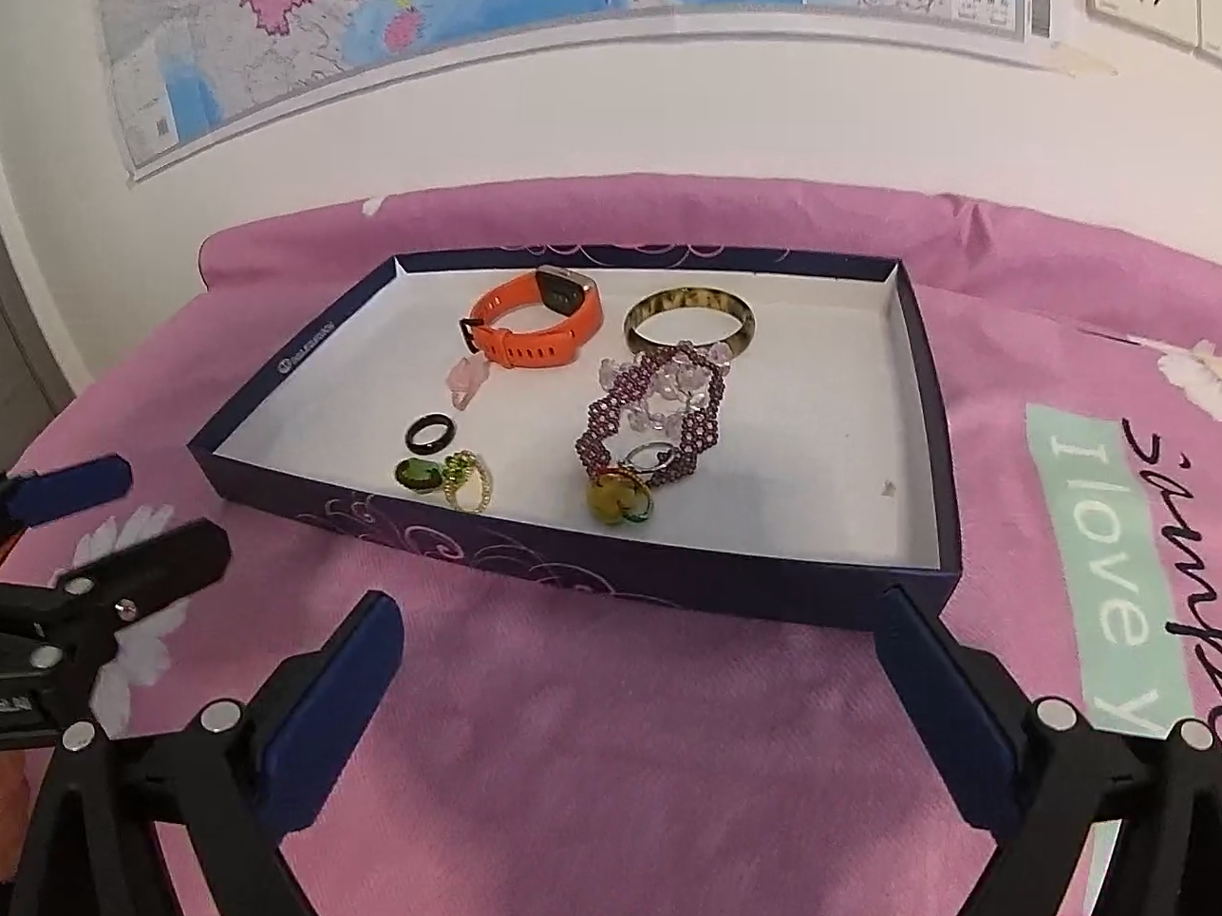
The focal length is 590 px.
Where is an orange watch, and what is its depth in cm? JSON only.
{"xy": [566, 291], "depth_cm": 28.8}
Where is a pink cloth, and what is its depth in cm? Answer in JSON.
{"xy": [587, 802], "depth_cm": 11.8}
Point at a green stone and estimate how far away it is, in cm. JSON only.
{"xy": [423, 476], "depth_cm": 20.9}
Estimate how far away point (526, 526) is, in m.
0.158
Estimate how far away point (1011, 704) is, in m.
0.065
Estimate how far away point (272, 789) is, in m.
0.054
